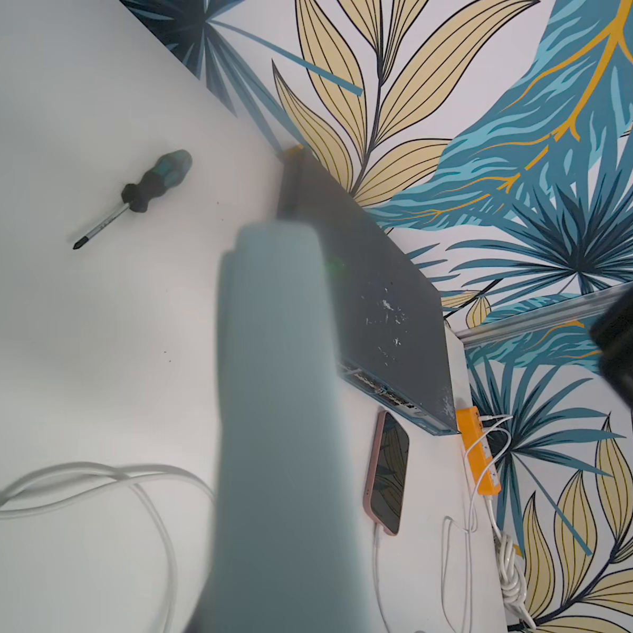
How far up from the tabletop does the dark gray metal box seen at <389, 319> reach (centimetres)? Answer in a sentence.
In this pose, the height of the dark gray metal box seen at <389, 319> is 4.6 cm.
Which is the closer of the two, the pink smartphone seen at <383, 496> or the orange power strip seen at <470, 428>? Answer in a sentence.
For the pink smartphone seen at <383, 496> versus the orange power strip seen at <470, 428>, closer to the camera is the pink smartphone.
